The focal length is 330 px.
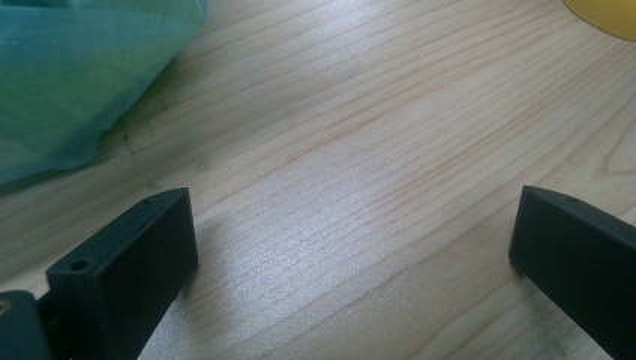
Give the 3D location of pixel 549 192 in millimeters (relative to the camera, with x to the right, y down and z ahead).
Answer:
(55, 3, 77)

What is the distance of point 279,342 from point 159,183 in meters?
0.065

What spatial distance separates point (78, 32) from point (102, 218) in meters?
0.057

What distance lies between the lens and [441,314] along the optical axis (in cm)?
9.3

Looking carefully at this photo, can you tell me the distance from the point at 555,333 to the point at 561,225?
41mm

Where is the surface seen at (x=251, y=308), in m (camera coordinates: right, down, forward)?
(-0.020, 0.037, 0.094)

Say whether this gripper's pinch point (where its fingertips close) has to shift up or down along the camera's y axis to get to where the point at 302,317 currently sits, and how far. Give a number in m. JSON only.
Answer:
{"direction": "down", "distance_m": 0.032}

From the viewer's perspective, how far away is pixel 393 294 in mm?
96

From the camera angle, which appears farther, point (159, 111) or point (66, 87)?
point (159, 111)

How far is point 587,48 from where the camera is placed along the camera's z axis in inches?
5.40

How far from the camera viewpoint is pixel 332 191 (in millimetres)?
110

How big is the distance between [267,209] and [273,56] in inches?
2.68

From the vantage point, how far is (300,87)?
0.424 ft

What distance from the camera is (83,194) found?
4.31 inches

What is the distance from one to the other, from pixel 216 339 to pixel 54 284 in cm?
4.9

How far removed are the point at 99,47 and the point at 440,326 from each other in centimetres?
11.8

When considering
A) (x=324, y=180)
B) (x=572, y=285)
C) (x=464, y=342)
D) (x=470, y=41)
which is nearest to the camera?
(x=572, y=285)

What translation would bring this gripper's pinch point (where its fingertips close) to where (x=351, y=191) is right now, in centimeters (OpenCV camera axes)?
(0.2, -0.4, -0.4)

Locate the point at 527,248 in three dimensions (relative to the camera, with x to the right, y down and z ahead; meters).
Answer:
(0.052, 0.017, 0.081)

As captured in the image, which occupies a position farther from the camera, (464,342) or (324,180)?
(324,180)

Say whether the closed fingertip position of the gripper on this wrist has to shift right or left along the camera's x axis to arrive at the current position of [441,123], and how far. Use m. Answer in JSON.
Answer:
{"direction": "right", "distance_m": 0.036}

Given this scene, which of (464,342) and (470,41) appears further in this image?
(470,41)

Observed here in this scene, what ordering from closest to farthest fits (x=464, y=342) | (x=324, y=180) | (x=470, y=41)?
1. (x=464, y=342)
2. (x=324, y=180)
3. (x=470, y=41)

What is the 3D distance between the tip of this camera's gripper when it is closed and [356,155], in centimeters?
1.7

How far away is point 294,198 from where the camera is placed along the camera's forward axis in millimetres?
109

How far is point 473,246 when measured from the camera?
10.2 centimetres

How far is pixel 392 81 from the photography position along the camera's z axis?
130 mm
